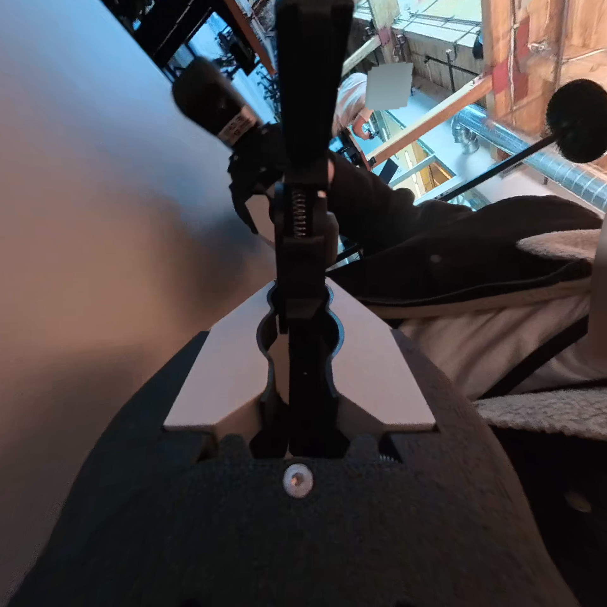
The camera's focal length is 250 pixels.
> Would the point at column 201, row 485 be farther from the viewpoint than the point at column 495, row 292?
Nope.
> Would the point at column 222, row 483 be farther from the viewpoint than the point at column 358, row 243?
Nope.
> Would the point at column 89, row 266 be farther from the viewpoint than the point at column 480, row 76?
Nope.
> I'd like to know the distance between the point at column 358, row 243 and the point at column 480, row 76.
465.4 cm.
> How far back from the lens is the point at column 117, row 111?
23.5 cm.
